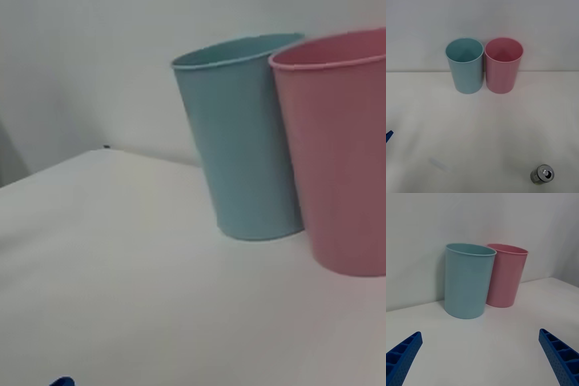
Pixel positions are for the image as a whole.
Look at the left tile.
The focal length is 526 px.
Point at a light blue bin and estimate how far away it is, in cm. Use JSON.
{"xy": [244, 135], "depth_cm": 58.7}
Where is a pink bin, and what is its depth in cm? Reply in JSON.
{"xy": [364, 146], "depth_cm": 47.6}
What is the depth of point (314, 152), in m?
0.501
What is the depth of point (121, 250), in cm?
70.4
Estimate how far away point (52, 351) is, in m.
0.531
